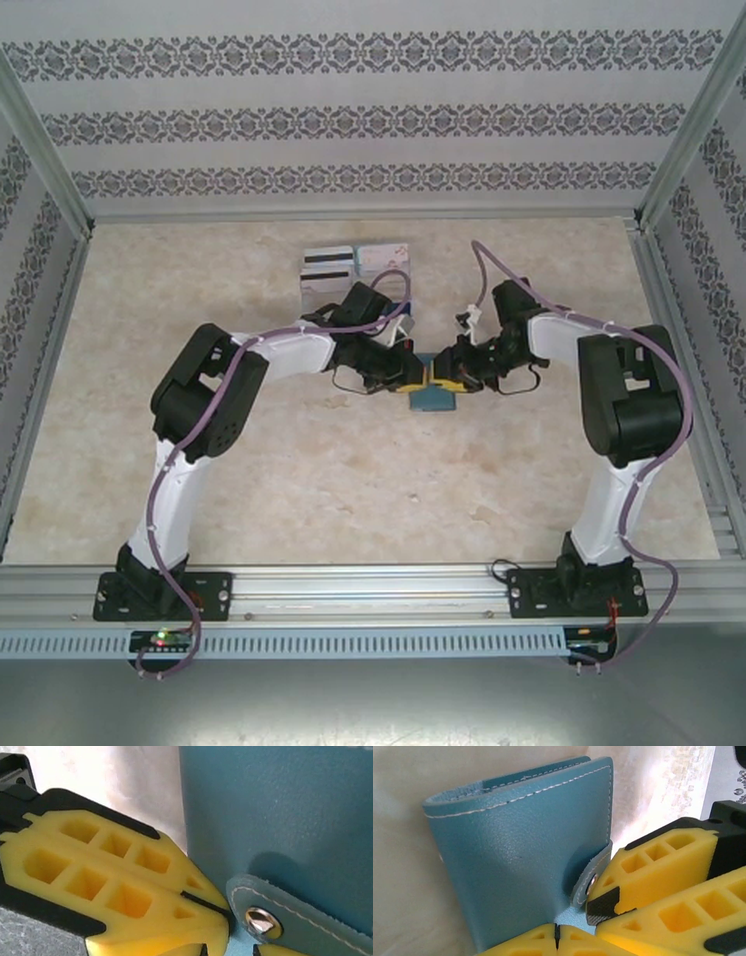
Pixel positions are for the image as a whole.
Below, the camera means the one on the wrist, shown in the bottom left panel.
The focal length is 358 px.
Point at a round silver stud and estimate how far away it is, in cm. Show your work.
Location: (261, 923)
Opposite edges: (246, 911), (278, 937)
Span in the image = √((278 − 246)² + (937 − 911)²) = 41 px
True span ≈ 1.0 cm
Depth = focal length × true span / span in the image = 358 × 1.0 / 41 = 8.7 cm
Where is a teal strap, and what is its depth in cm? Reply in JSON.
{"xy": [338, 936], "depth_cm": 7.1}
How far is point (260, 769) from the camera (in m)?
0.079
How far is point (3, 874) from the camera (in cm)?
8.2
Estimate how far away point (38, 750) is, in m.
0.272
